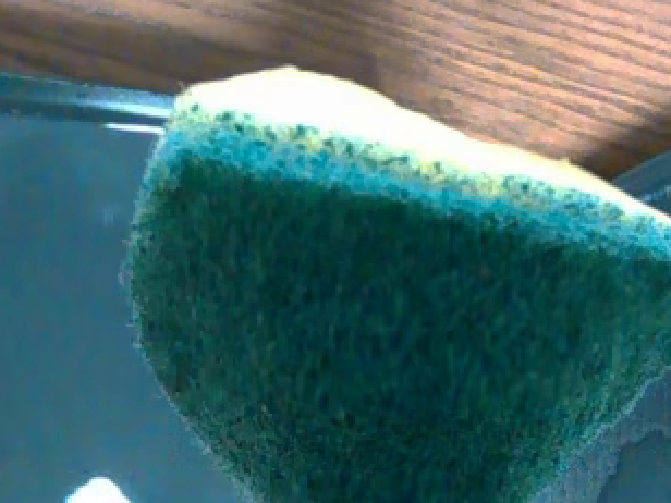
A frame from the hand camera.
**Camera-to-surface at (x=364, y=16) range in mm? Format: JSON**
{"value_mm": 254}

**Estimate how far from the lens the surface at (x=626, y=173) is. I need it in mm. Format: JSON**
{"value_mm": 266}

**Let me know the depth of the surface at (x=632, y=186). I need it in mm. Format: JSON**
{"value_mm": 266}

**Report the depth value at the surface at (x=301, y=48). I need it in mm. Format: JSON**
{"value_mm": 252}

